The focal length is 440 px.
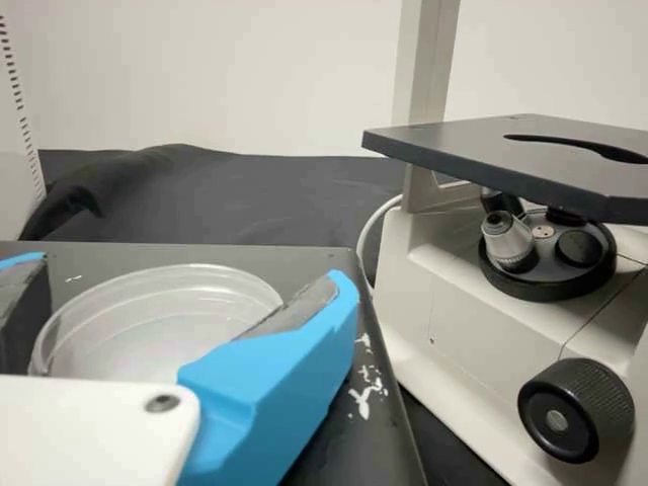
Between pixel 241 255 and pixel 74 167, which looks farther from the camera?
pixel 74 167

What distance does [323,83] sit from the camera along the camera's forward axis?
1197 millimetres

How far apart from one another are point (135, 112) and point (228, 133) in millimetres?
265

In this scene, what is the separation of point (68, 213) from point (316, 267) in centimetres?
53.1

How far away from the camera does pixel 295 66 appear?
1181 mm

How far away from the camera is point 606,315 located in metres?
0.251

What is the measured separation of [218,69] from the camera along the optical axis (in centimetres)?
119.3

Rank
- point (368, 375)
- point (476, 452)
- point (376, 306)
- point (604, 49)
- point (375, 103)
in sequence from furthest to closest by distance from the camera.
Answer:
point (375, 103), point (604, 49), point (376, 306), point (476, 452), point (368, 375)

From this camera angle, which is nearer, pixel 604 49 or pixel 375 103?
pixel 604 49

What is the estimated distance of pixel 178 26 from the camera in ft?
3.787

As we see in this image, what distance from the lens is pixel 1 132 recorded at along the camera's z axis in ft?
1.719

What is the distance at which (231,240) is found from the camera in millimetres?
645

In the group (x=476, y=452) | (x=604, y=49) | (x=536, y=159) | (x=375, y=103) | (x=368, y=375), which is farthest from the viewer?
(x=375, y=103)

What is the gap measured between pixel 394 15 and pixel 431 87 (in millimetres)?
879

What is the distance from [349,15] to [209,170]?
538mm

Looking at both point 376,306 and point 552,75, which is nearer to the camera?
point 376,306

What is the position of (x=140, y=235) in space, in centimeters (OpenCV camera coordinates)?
(-26.9, -1.0, 64.7)

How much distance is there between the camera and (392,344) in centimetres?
37.2

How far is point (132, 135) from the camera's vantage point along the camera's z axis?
1290mm

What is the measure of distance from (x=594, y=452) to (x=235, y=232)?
1.803ft

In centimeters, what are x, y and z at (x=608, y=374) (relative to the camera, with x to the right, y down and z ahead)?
(13.9, 6.5, 21.9)

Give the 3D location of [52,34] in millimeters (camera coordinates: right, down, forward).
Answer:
(-718, -546, 1175)

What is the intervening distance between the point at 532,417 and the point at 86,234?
0.604 m
